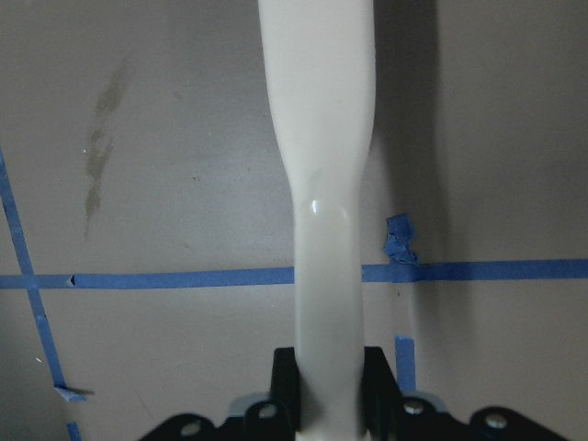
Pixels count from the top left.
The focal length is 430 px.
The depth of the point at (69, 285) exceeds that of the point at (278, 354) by 4.9 in.
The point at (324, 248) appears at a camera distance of 5.6 in.
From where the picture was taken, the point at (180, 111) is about 8.9 in away.
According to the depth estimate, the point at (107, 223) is 10.1 in from the camera.
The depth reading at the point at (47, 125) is 9.8 in.
